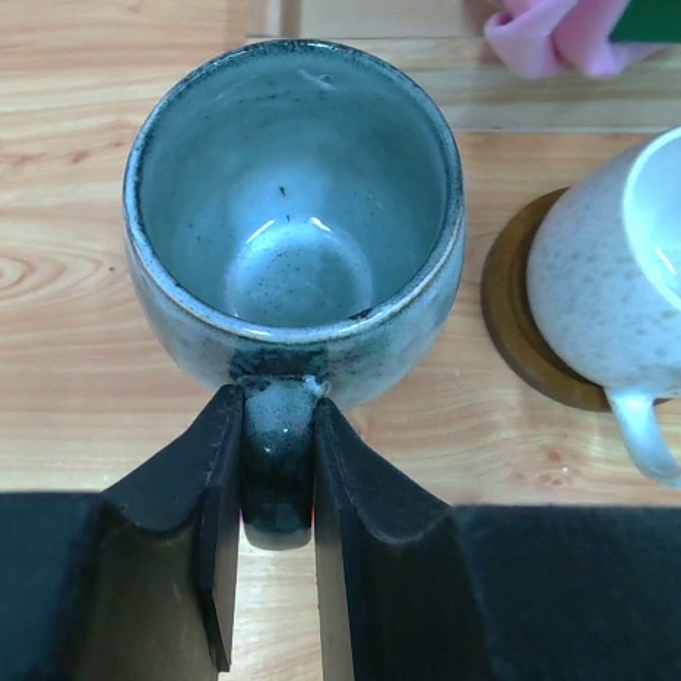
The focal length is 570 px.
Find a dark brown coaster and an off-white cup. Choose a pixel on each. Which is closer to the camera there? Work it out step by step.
Dark brown coaster: pixel (515, 323), depth ≈ 26.1 cm
Off-white cup: pixel (639, 287), depth ≈ 18.0 cm
Depths: 18.0 < 26.1
Closer: off-white cup
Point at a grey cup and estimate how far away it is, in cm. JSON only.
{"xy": [293, 215], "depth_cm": 18.6}
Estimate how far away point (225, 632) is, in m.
0.094
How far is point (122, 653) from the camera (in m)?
0.047
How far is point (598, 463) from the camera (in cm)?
25.4
